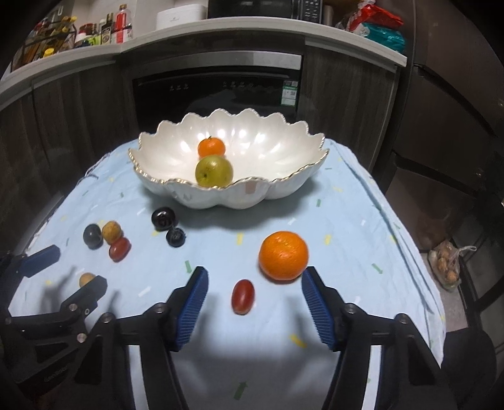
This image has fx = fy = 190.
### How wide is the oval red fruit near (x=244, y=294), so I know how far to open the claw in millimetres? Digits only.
18

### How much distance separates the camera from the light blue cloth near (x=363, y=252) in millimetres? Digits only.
187

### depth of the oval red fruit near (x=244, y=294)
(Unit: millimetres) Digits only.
141

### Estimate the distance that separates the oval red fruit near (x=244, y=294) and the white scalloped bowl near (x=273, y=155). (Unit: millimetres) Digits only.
252

